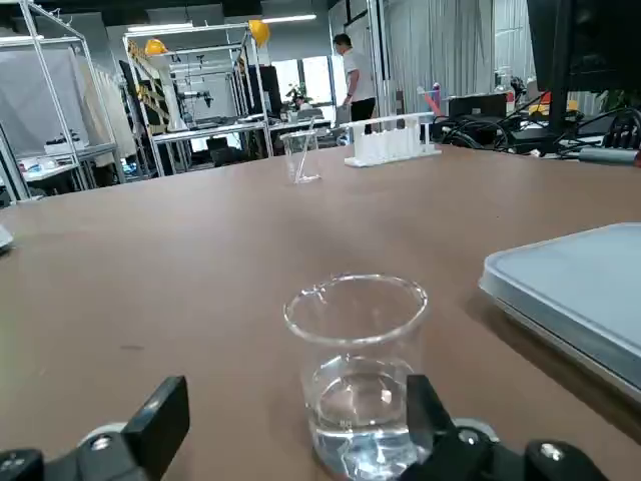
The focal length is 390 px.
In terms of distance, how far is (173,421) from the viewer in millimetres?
126

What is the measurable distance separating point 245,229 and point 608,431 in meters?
0.44

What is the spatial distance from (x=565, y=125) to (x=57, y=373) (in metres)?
1.18

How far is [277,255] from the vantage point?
42.3 centimetres

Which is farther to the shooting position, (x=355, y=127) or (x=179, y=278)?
(x=355, y=127)

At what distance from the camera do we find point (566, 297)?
0.664ft

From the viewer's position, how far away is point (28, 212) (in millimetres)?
903

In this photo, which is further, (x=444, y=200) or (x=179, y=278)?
(x=444, y=200)

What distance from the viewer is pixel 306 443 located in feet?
0.59

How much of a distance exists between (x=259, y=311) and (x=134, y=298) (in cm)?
13.8

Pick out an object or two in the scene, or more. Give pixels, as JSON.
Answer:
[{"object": "small beaker", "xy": [363, 391]}]

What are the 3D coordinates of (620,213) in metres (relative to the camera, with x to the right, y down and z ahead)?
(0.317, -0.030, 0.408)

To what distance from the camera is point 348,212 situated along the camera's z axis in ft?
1.80

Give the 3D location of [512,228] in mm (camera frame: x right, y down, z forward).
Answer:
(201, -14, 408)

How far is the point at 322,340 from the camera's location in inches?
6.02

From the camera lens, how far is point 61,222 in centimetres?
74.0

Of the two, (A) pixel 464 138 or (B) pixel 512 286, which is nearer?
(B) pixel 512 286

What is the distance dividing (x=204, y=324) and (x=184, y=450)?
12.2 cm
